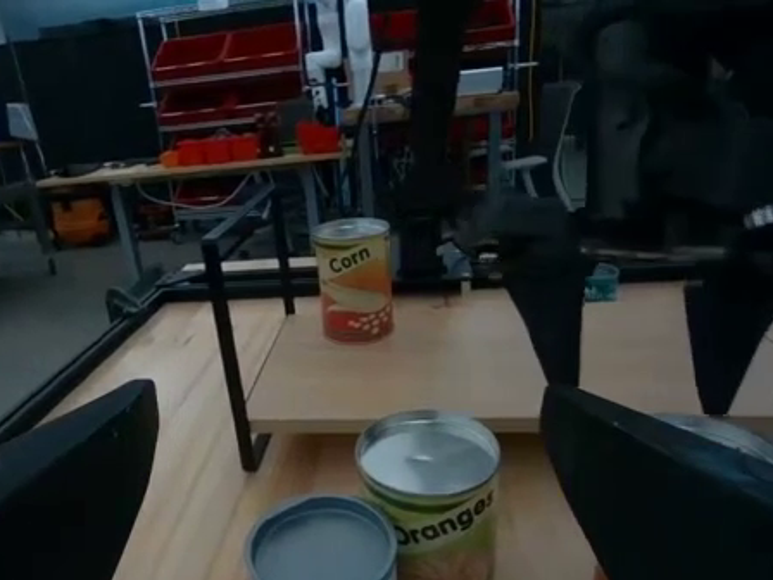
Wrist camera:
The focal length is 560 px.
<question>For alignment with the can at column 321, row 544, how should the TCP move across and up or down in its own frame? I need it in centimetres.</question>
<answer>left 0.6, then down 12.2</answer>
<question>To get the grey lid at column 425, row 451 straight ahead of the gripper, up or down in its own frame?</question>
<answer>down</answer>
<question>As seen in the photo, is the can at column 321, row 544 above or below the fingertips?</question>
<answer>below</answer>
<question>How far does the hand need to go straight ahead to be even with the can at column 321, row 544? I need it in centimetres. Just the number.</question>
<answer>9.9</answer>
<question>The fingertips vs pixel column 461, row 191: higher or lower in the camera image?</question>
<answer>lower</answer>
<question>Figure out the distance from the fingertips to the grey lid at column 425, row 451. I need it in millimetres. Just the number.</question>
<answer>172</answer>
